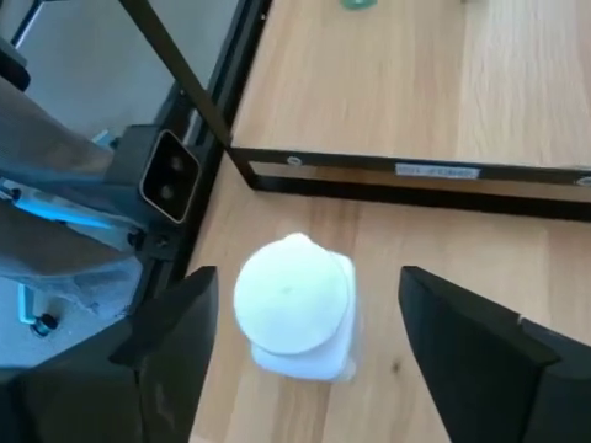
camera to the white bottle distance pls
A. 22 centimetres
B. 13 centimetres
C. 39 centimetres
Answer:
B
